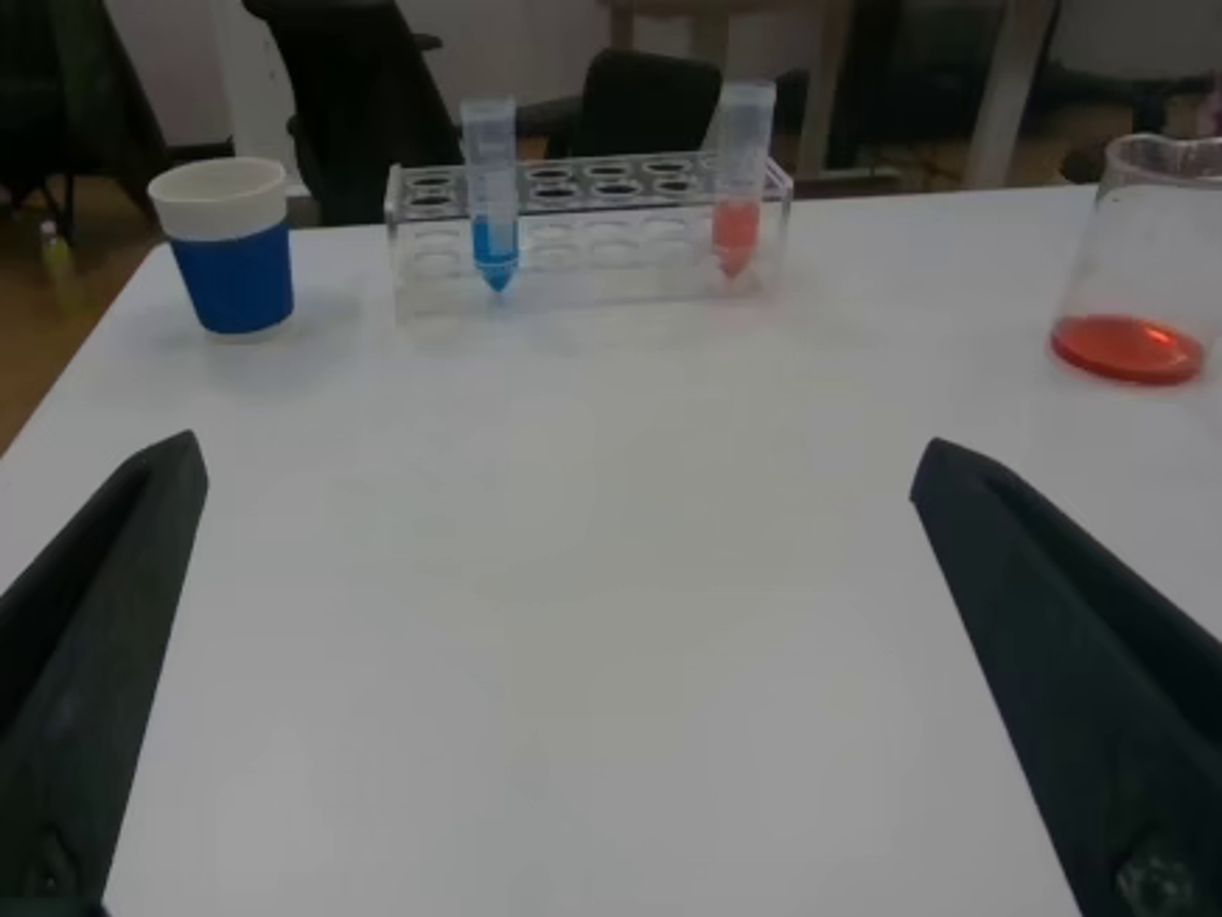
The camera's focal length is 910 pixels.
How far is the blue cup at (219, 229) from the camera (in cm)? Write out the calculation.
Actual size ≈ 10.2 cm
Endpoints: (215, 162), (227, 332)
Apparent size = √((227 - 215)² + (332 - 162)²) = 170 px
Depth = focal length × actual size / apparent size = 910 × 10.2 / 170 = 54.6 cm
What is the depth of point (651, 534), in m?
0.390
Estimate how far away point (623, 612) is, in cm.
35.4
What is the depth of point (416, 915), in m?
0.262
